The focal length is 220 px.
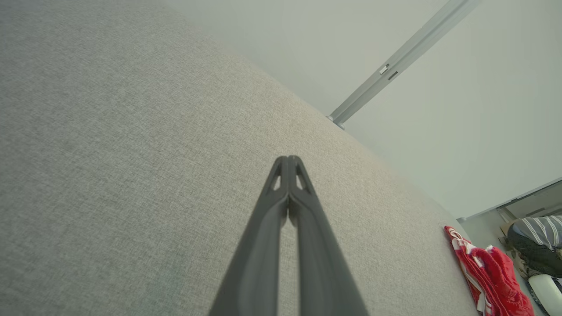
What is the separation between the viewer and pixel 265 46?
2.143ft

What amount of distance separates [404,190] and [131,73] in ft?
1.65

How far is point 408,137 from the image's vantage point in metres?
0.81

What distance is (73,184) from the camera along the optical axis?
0.14m

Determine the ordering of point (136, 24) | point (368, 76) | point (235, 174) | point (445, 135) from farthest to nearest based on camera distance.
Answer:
1. point (445, 135)
2. point (368, 76)
3. point (136, 24)
4. point (235, 174)

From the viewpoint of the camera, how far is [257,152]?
0.25 meters

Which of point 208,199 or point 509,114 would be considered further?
point 509,114

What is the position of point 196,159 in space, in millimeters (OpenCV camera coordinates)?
(-78, 8, 197)

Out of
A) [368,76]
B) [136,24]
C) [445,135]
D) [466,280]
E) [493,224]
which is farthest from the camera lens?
[493,224]

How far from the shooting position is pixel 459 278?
14.40 inches

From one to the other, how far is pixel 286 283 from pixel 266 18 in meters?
0.65

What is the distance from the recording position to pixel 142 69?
0.729 ft

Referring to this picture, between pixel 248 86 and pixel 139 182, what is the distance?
8.47 inches

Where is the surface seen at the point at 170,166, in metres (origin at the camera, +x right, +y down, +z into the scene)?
(-0.093, 0.013, 0.179)

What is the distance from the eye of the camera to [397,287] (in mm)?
255

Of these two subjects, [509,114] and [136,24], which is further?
[509,114]

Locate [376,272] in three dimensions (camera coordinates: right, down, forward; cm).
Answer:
(11.1, 14.3, 24.6)

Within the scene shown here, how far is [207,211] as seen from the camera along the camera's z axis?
0.18 meters

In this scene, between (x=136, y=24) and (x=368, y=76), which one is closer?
(x=136, y=24)

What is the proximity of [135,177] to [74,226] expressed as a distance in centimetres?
4.5

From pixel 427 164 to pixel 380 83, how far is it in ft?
1.47

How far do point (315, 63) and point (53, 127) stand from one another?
647 mm

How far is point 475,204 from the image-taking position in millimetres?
1012
